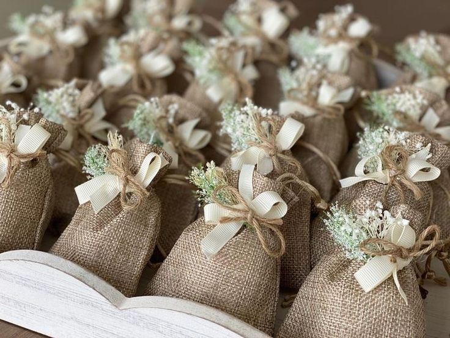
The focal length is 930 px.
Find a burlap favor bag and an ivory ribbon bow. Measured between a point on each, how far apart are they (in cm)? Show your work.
Burlap favor bag: at (277, 165), depth ≈ 60.5 cm
Ivory ribbon bow: at (384, 174), depth ≈ 59.6 cm
Gap in the image plane ≈ 6.8 cm
Depth gap = 60.5 − 59.6 = 0.9 cm
Total distance = √(gap in the image plane² + depth gap²) = √(6.8² + 0.9²) = 6.9 cm
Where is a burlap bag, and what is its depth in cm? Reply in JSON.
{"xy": [293, 219], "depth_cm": 60.8}
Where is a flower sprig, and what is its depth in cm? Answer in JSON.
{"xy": [359, 228], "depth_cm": 55.6}
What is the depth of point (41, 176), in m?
0.60
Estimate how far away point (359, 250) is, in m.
0.55
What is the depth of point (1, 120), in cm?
58.0
